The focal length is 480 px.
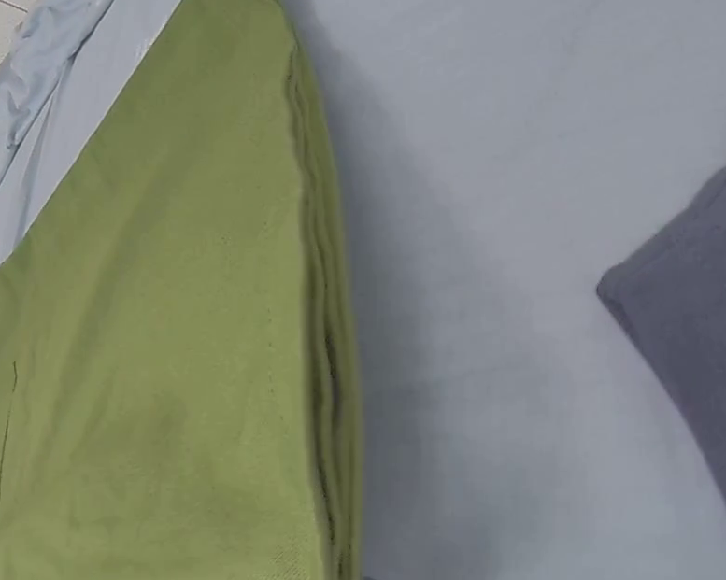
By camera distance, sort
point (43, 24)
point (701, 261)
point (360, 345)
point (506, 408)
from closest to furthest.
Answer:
point (701, 261), point (506, 408), point (360, 345), point (43, 24)

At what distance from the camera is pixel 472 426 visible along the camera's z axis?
93mm

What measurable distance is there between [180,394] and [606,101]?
0.140m

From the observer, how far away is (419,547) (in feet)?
0.303

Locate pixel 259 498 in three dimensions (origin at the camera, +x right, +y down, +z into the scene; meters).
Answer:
(-0.025, 0.051, 0.111)

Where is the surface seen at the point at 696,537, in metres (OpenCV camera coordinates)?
(0.054, 0.037, 0.062)

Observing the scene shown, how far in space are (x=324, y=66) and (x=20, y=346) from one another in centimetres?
26.6

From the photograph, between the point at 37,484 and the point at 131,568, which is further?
the point at 37,484

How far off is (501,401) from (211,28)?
0.176 meters

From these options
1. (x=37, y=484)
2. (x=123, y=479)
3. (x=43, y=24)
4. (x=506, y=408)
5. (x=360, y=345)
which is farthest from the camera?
(x=43, y=24)

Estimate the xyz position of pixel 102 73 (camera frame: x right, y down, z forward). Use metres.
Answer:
(-0.227, -0.199, 0.381)

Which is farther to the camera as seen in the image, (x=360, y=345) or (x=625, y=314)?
(x=360, y=345)

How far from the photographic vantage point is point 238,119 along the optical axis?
16.1 centimetres

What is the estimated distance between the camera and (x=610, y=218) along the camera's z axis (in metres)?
0.086

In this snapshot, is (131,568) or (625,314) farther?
(131,568)

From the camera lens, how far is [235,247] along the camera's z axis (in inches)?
5.66

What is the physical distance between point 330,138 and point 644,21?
8.7 cm

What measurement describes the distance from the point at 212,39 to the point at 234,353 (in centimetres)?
12.9

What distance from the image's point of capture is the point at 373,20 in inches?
5.70

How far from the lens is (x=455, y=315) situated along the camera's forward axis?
4.02 inches

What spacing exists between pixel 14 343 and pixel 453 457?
1.039 ft

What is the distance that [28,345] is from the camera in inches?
10.06

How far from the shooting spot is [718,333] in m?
0.065
